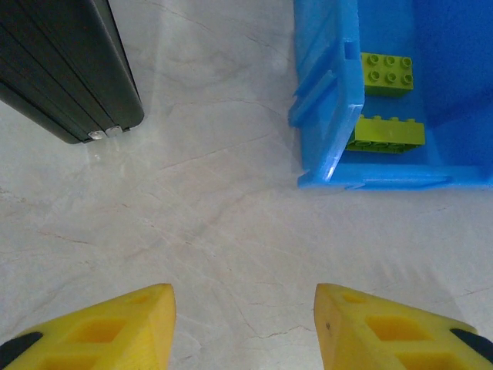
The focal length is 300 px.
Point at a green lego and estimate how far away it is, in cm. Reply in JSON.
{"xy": [387, 73], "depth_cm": 27.0}
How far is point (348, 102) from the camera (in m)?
0.161
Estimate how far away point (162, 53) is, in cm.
26.8
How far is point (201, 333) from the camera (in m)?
0.239
